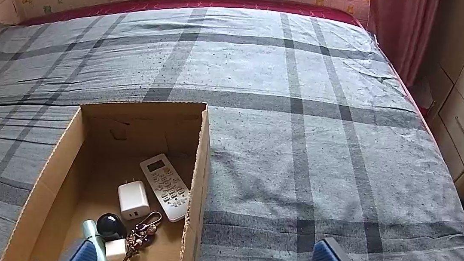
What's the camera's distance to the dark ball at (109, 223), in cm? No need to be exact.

about 34 centimetres

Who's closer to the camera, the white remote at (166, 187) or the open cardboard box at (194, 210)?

the open cardboard box

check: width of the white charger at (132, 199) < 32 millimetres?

no

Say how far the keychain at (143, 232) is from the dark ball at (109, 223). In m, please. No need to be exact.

about 0.05 metres

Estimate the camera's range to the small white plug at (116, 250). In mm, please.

about 325 millimetres

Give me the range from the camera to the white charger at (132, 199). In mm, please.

about 376 millimetres

